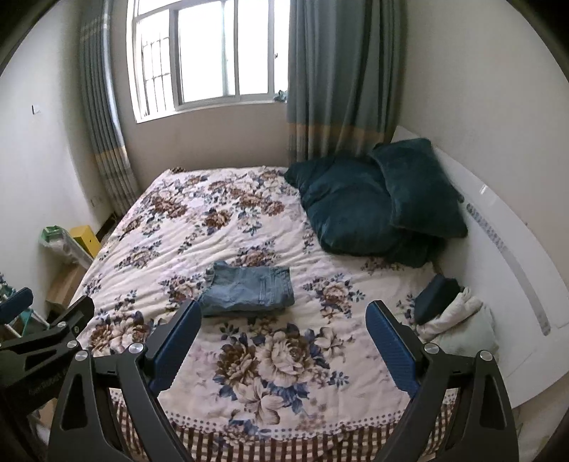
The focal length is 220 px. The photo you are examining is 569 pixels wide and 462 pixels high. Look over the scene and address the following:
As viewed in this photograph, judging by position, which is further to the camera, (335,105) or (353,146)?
(353,146)

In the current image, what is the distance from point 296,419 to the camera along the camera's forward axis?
0.459 metres

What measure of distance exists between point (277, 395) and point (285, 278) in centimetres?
38.1

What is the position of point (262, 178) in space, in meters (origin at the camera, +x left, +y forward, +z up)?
(0.117, 1.422, 0.422)

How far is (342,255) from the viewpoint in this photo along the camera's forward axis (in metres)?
0.940

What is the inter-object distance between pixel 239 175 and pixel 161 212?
1.979ft

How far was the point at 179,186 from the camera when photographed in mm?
1401

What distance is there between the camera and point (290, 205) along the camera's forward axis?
1208 mm

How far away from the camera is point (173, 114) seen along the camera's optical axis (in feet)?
4.841

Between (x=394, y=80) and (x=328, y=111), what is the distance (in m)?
0.606

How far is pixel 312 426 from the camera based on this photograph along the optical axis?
1.439ft

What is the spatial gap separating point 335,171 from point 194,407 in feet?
4.013

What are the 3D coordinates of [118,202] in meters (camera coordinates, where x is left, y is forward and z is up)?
(1.714, 1.839, 0.422)

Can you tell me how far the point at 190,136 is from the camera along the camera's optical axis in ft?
5.297

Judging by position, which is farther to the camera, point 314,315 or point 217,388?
point 314,315

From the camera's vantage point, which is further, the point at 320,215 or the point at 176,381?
the point at 320,215

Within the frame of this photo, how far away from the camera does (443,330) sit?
566mm

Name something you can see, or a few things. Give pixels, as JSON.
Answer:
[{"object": "white headboard", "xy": [505, 256]}]
